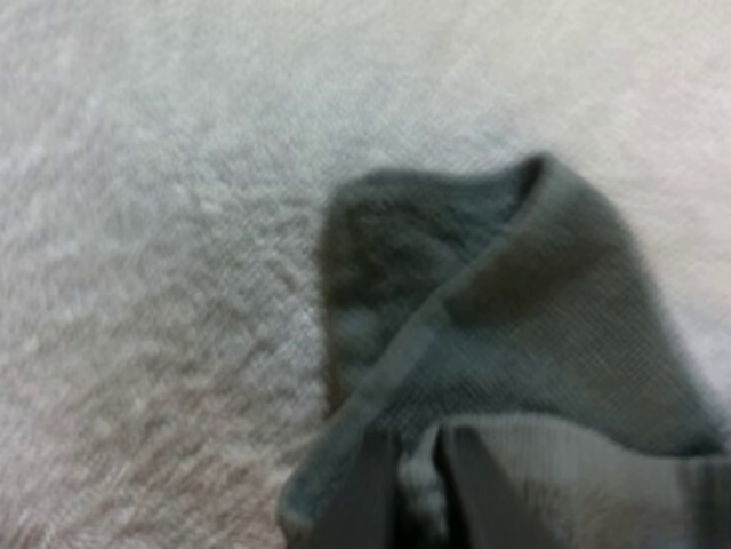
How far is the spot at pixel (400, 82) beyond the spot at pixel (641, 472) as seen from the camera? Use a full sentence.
The additional distance from the camera to the spot at pixel (400, 82), beyond the spot at pixel (641, 472), is 0.051 m.
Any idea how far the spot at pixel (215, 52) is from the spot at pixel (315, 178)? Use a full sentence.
Measured in 3D, the distance from the spot at pixel (215, 52) to the spot at pixel (315, 178) is 0.043 m.
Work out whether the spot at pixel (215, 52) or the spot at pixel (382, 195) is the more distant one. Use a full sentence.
As for the spot at pixel (215, 52) and the spot at pixel (382, 195), the farther away is the spot at pixel (215, 52).
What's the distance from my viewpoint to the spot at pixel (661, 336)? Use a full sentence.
Looking through the camera, the spot at pixel (661, 336) is about 0.160 m away.
